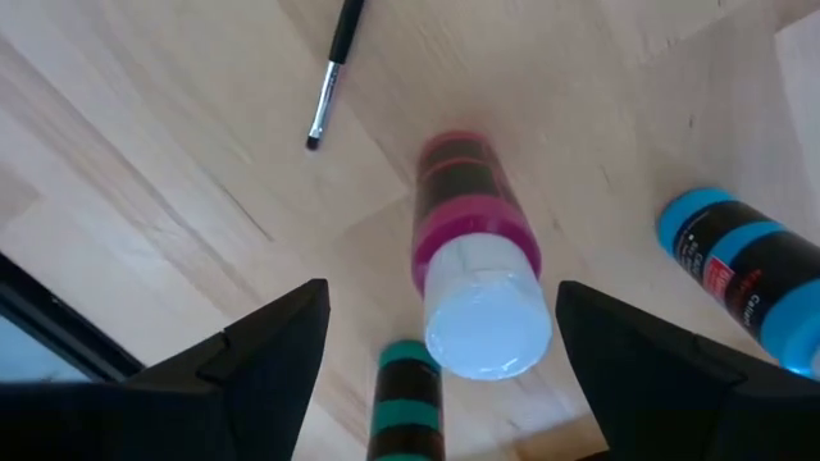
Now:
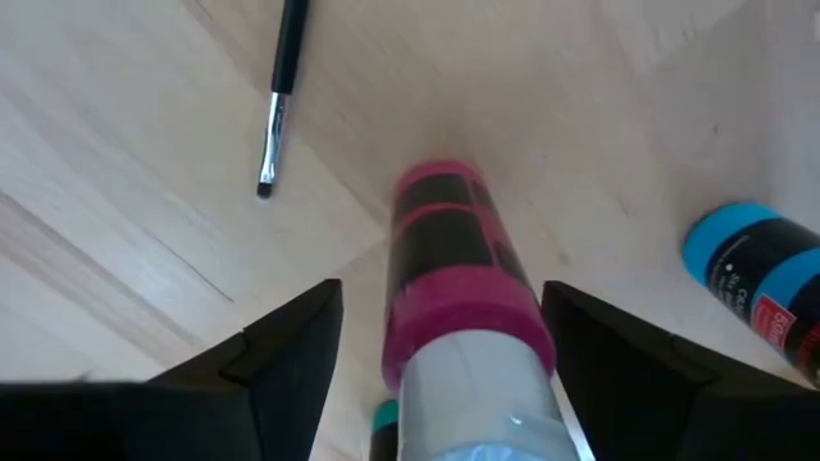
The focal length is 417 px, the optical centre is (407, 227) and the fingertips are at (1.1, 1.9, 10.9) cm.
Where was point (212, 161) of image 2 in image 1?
[271, 116]
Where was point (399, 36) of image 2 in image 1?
[437, 24]
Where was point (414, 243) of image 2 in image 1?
[440, 181]
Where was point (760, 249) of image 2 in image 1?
[715, 221]
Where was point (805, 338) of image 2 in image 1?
[738, 288]
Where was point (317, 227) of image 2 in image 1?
[352, 179]
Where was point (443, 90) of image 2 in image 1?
[469, 72]
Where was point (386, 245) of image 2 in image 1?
[410, 198]
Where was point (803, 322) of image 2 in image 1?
[739, 275]
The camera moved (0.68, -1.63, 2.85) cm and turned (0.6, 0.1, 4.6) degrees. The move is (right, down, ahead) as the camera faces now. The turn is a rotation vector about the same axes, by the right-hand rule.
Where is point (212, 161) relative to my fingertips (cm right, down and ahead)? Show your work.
Match in image 1: (271, 116)
Lens distortion: small
With the camera's turn undone = (271, 116) rotated by (-0.6, -0.1, -4.6) degrees = (262, 132)
Parallax in x = 262 - 212 = 50 px
Pixels from centre = 262 - 407 = -145 px
Depth = (focal length · move right - pixels from centre · move ahead) / parallax = (417 · 0.68 - (-145) · 2.85) / 50 = (283.56 - (-413.25)) / 50 = 696.81 / 50 = 13.9 cm
Right of the camera = (x - centre x) · depth / focal length = (212 - 407) · 13.9 / 417 = -6.5 cm
Down from the camera = (y - centre y) · depth / focal length = (161 - 227) · 13.9 / 417 = -2.2 cm
From the fingertips = (right, down, depth) - fingertips = (-6.5, -2.2, 13.9) - (1.1, 1.9, 10.9) = (-7.6, -4.1, 3.0) cm
Between the fingers? no
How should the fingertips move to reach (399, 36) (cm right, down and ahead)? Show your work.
Match in image 1: (437, 24)
Lens distortion: small
With the camera's turn undone = (437, 24) rotated by (-0.6, -0.1, -4.6) degrees = (420, 28)
Parallax in x = 420 - 399 = 21 px
Pixels from centre = 420 - 407 = 13 px
Depth = (focal length · move right - pixels from centre · move ahead) / parallax = (417 · 0.68 - 13 · 2.85) / 21 = (283.56 - 37.05) / 21 = 246.51 / 21 = 11.7 cm
Right of the camera = (x - centre x) · depth / focal length = (399 - 407) · 11.7 / 417 = -0.2 cm
Down from the camera = (y - centre y) · depth / focal length = (36 - 227) · 11.7 / 417 = -5.4 cm
From the fingertips = (right, down, depth) - fingertips = (-0.2, -5.4, 11.7) - (1.1, 1.9, 10.9) = (-1.3, -7.3, 0.8) cm
Between the fingers? no
